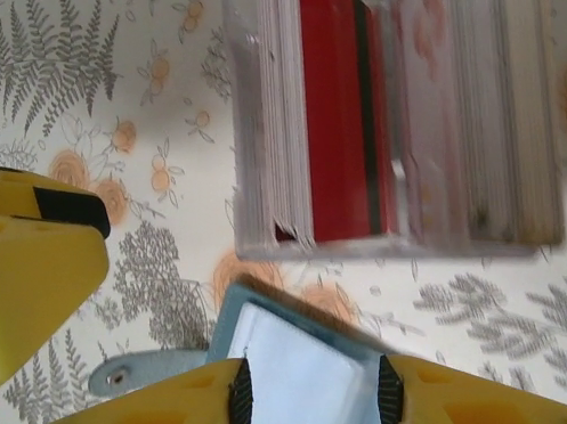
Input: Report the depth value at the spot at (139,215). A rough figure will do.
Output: 10 in.
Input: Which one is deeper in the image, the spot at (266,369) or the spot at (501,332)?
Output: The spot at (266,369).
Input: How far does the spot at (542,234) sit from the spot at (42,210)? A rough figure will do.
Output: 6 in.
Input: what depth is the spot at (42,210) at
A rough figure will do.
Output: 6 in.
